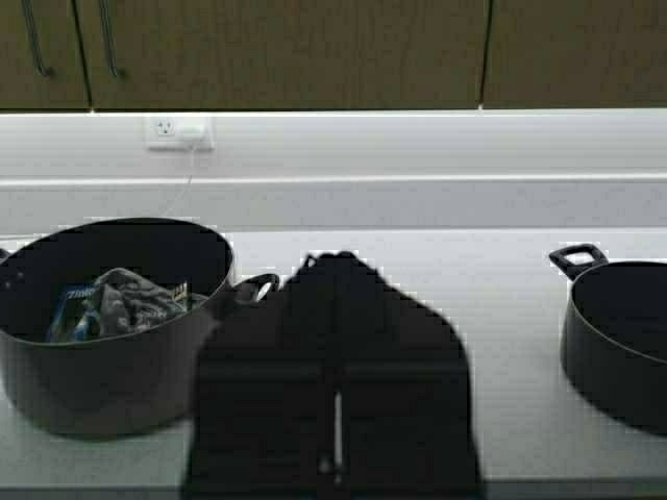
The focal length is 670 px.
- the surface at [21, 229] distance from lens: 101.4 centimetres
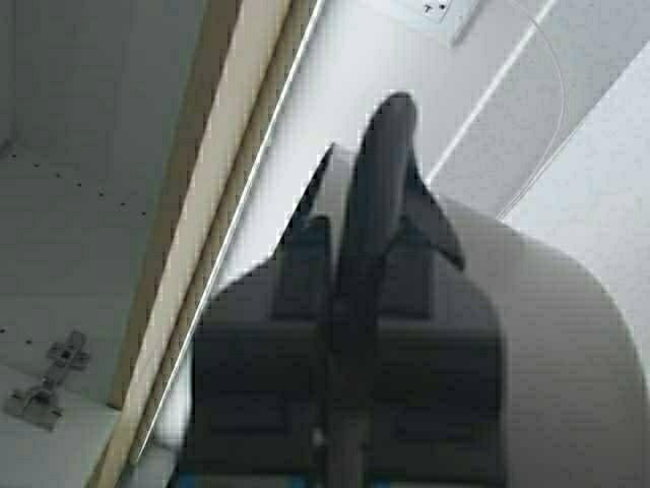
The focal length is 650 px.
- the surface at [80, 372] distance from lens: 82.9 centimetres
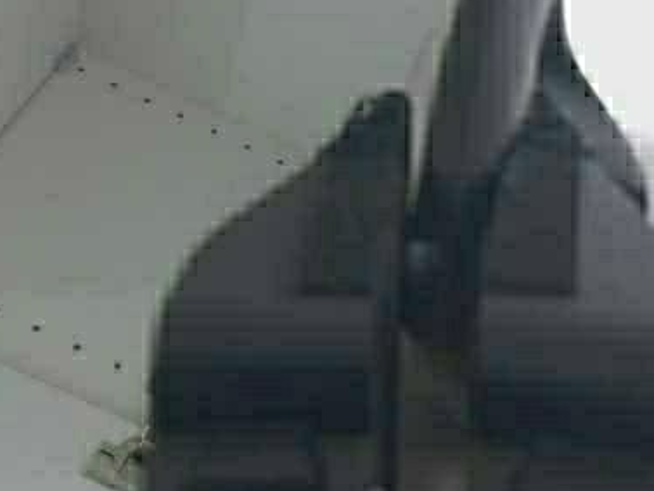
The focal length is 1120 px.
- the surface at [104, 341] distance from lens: 91.5 centimetres
